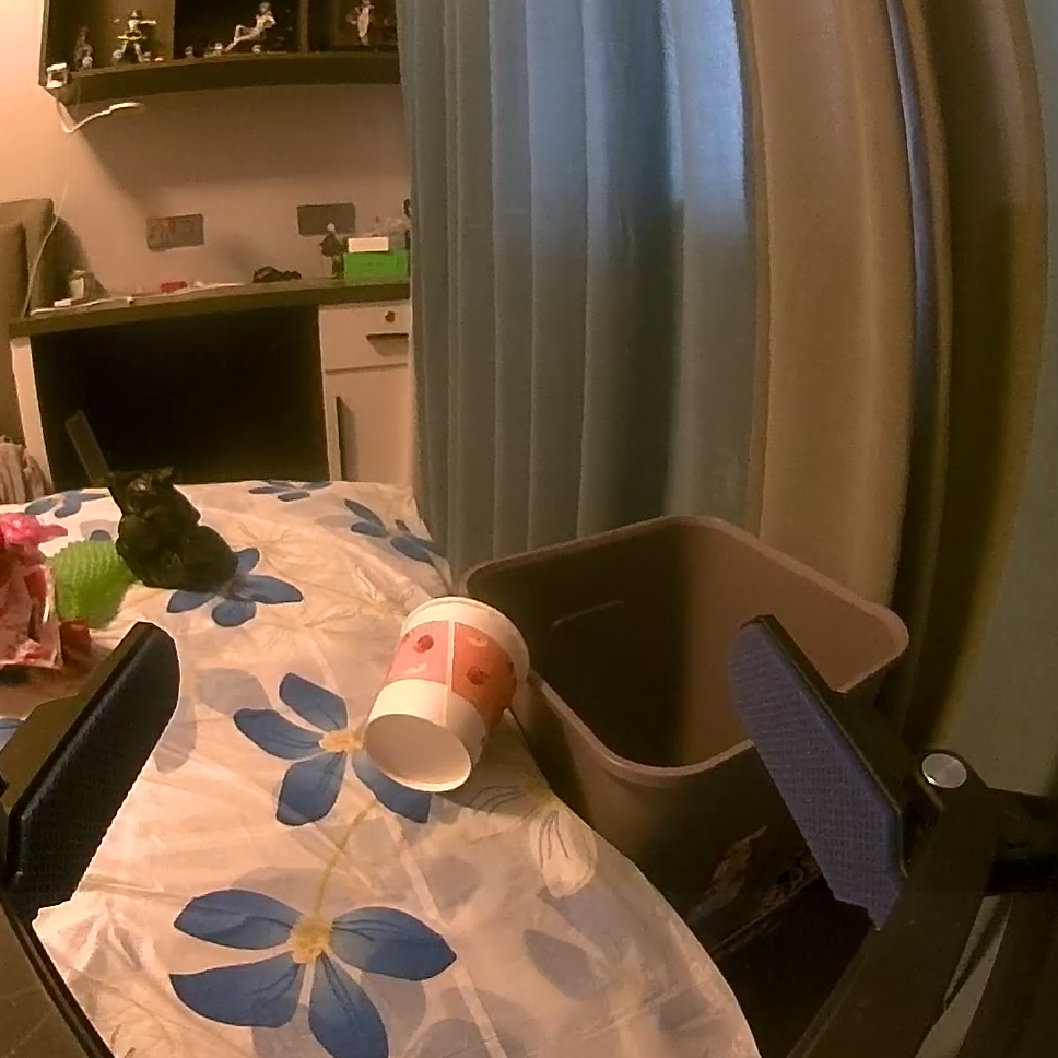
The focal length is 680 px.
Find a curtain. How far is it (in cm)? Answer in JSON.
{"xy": [561, 167], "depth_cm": 80.4}
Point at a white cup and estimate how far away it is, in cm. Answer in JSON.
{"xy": [447, 695], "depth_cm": 28.4}
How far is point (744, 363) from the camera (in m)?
0.63
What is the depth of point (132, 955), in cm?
17.8
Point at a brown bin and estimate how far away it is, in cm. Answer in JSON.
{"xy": [680, 638], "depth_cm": 53.5}
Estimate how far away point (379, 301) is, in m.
1.49
